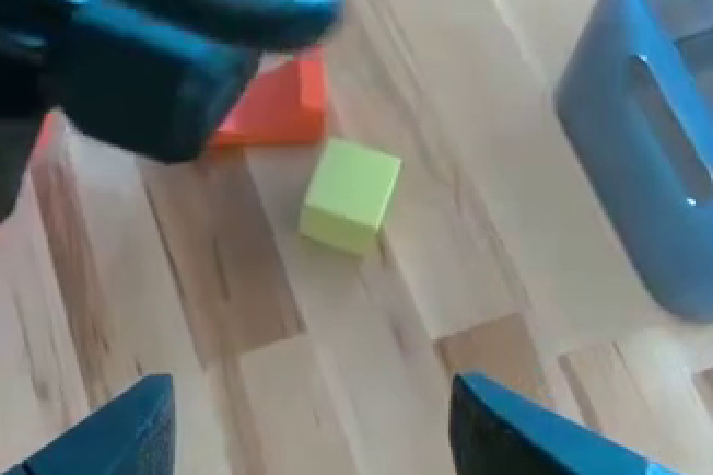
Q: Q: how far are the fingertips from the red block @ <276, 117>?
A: 20.1 cm
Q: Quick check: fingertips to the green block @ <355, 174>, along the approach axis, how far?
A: 17.1 cm
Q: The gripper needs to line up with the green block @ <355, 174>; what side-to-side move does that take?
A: right by 2.7 cm
